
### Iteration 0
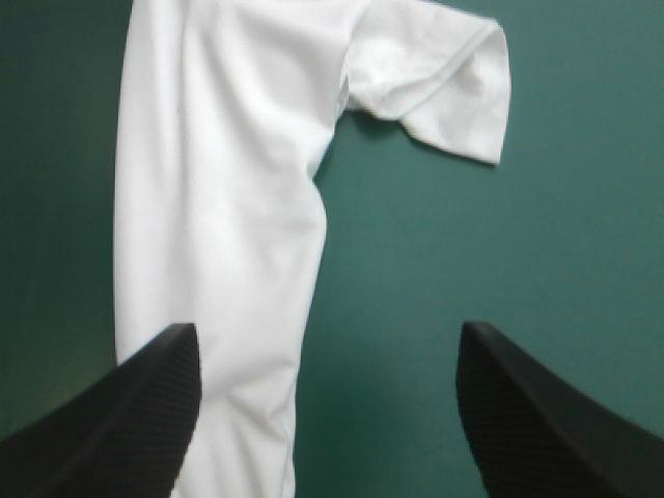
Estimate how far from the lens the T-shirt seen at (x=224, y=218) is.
Close to 28.1 cm.
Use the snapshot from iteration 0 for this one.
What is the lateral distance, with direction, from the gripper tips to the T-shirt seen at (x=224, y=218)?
Something like 5.7 cm left.

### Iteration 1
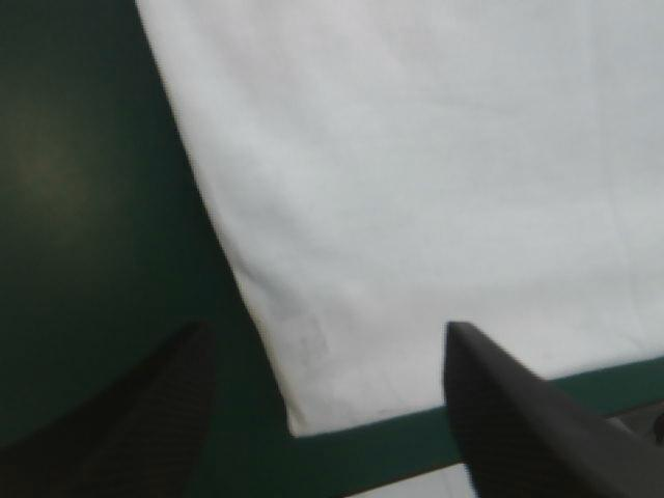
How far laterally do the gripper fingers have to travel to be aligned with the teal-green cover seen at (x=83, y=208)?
I'd say 7.3 cm left.
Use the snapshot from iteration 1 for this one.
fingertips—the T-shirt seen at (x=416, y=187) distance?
6.9 cm from the fingertips.

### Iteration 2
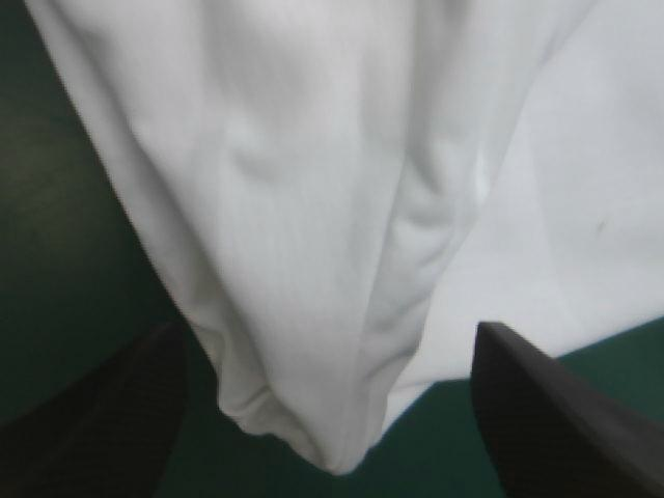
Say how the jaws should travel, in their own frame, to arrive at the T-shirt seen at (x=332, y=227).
Should be 0.0 cm left, 2.5 cm up and 1.9 cm forward.

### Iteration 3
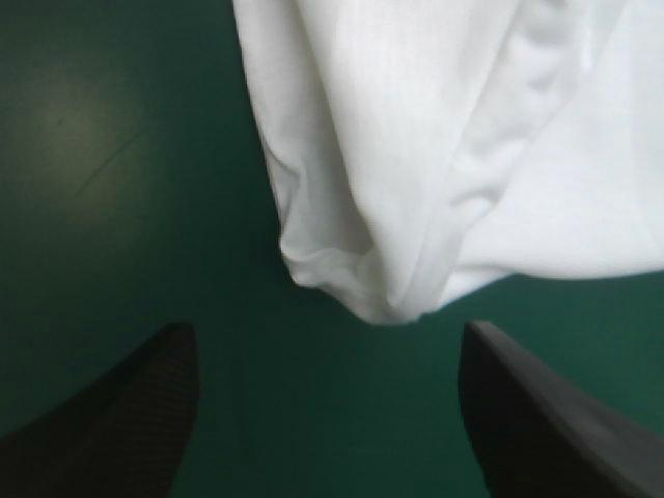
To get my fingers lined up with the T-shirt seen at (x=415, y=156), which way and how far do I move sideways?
Should be 2.0 cm right.
